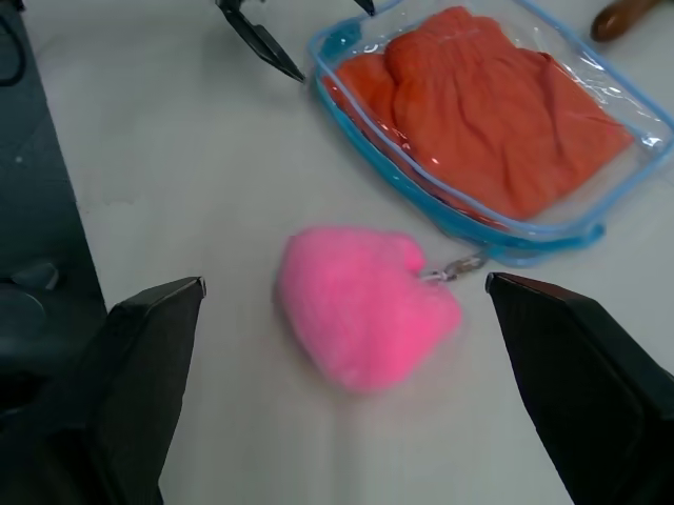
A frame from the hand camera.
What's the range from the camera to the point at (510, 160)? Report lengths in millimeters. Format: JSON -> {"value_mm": 299}
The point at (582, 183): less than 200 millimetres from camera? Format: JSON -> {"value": false}
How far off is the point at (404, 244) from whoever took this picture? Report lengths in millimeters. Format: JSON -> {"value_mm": 243}
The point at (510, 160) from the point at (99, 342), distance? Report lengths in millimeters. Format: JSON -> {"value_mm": 297}
